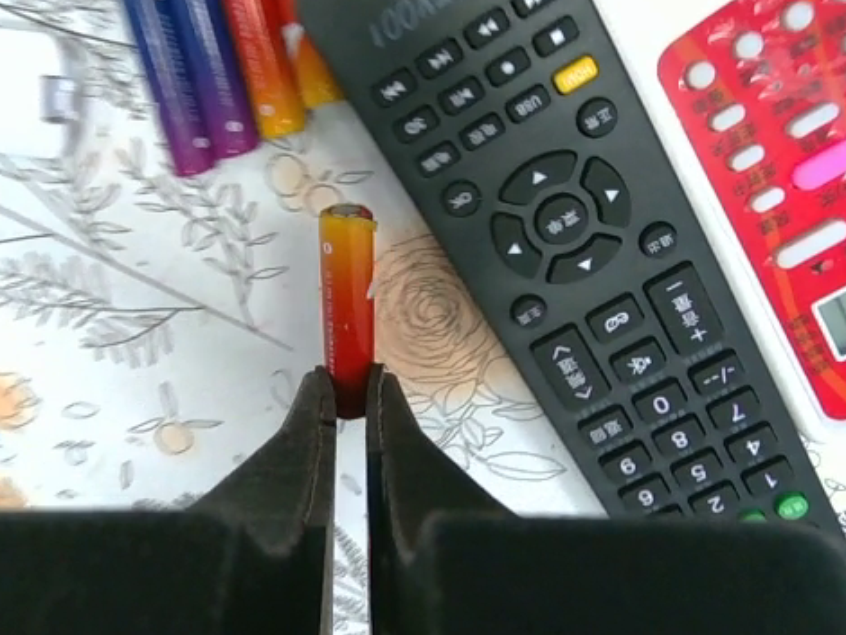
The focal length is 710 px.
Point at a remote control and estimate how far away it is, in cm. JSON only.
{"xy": [452, 18], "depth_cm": 12.6}
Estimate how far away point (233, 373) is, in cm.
17.9
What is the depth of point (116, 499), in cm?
19.4
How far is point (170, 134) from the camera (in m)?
0.152
